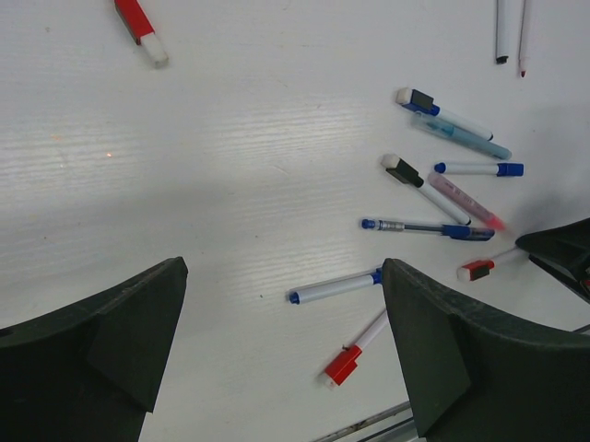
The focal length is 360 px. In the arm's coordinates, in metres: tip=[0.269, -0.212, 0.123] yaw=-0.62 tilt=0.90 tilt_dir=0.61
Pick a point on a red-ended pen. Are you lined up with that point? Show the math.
Red-ended pen: at (343, 366)
Where the gripper would land, going straight down: (226, 241)
Gap right in the picture ≈ 0.091 m
Gap up in the picture ≈ -0.106 m
Picture right, in the arm's axes = (cos(yaw), sin(yaw)) = (cos(-0.62), sin(-0.62)) = (0.814, -0.581)
Picture up, in the arm's axes = (-sin(yaw), cos(yaw)) = (0.581, 0.814)
Move = gap right × picture right + gap up × picture up = 0.091 × (0.814, -0.581) + (-0.106) × (0.581, 0.814) = (0.012, -0.139) m
Target = tip + move = (0.269, -0.212) + (0.012, -0.139) = (0.281, -0.351) m
Length of the move = √(0.012² + (-0.139)²) = 0.140 m
Lined up (within 0.02 m)? 0.140 ≥ 0.02, so no
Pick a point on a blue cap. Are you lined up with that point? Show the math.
Blue cap: at (507, 169)
Where the gripper would land, going straight down: (226, 241)
Gap right in the picture ≈ 0.267 m
Gap up in the picture ≈ 0.056 m
Picture right, in the arm's axes = (cos(yaw), sin(yaw)) = (cos(-0.62), sin(-0.62)) = (0.814, -0.581)
Picture up, in the arm's axes = (-sin(yaw), cos(yaw)) = (0.581, 0.814)
Move = gap right × picture right + gap up × picture up = 0.267 × (0.814, -0.581) + 0.056 × (0.581, 0.814) = (0.250, -0.110) m
Target = tip + move = (0.269, -0.212) + (0.250, -0.110) = (0.519, -0.322) m
Length of the move = √(0.250² + (-0.110)²) = 0.273 m
Lined up (within 0.02 m)? 0.273 ≥ 0.02, so no
